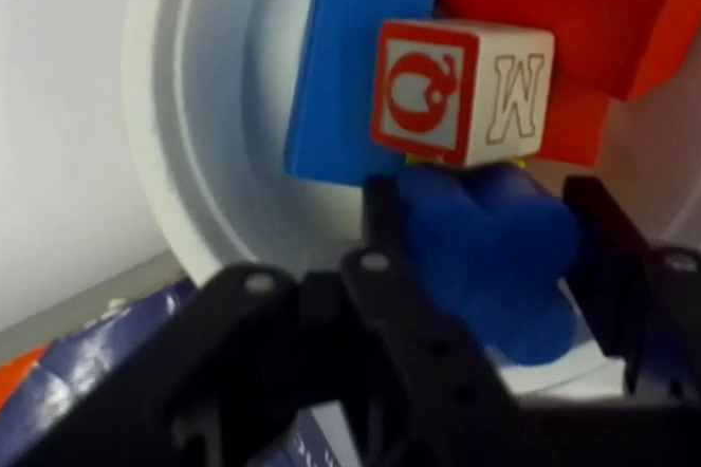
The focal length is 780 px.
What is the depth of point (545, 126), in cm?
20.5
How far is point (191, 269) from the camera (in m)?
0.197
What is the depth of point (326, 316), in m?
0.120
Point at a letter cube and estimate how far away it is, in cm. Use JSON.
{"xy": [461, 70], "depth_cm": 17.6}
